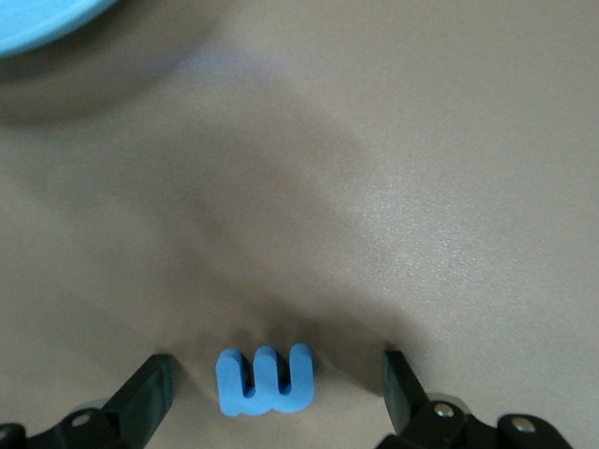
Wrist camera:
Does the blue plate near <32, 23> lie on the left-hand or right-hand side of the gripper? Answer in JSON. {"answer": "left"}
